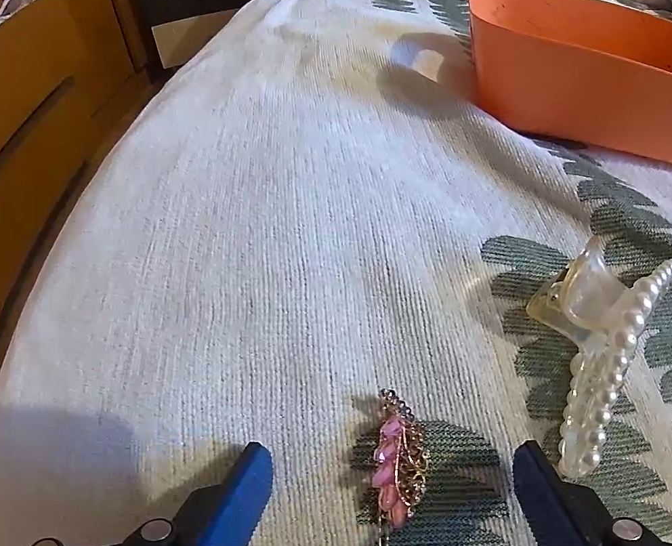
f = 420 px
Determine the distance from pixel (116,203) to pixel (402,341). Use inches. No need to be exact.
7
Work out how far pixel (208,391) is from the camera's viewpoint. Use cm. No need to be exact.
13
